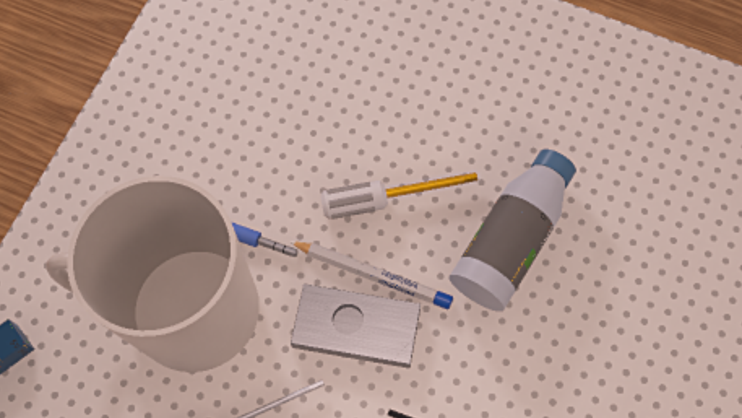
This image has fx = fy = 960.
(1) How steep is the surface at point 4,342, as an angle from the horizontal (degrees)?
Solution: approx. 0°
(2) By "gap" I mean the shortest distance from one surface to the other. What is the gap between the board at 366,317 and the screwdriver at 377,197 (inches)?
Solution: approx. 2.0 in
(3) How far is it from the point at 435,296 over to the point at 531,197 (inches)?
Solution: approx. 3.8 in
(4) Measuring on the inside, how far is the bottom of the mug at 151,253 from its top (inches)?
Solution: approx. 4.8 in
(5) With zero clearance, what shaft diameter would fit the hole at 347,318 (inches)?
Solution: approx. 0.9 in
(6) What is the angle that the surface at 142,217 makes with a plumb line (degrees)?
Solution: approx. 2°
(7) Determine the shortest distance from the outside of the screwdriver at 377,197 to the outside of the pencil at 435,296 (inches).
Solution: approx. 0.8 in
